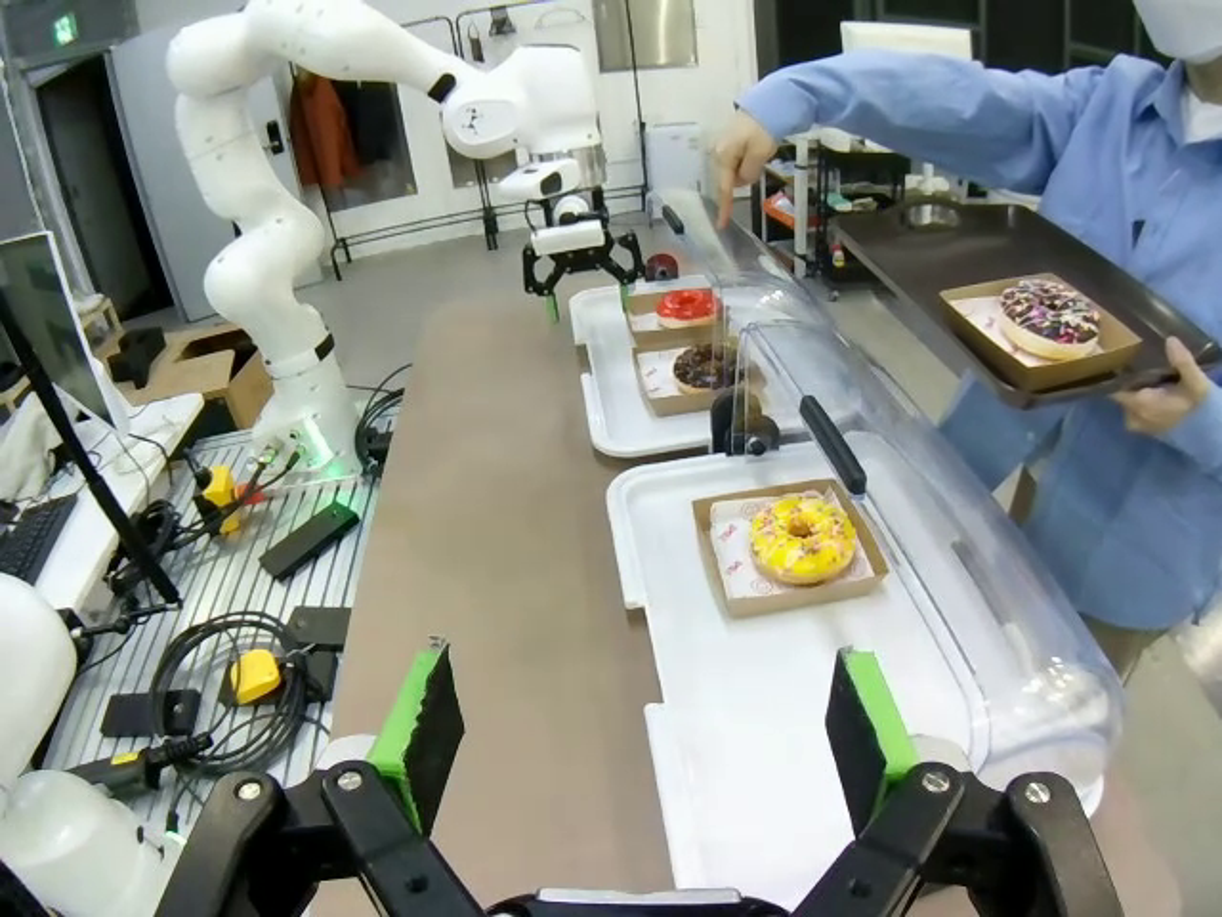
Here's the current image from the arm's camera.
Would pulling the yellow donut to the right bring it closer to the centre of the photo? No.
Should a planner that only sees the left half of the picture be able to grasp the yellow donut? No.
